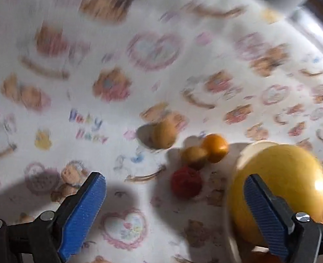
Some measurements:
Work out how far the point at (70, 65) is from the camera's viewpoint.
approx. 0.127 m
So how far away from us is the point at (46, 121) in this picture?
approx. 0.153 m
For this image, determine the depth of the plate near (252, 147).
approx. 0.198 m
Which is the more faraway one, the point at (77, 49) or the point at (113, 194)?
the point at (113, 194)
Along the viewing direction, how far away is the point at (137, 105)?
approx. 0.171 m
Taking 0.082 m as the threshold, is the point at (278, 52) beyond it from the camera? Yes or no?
yes
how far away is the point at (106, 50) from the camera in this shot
approx. 0.122 m
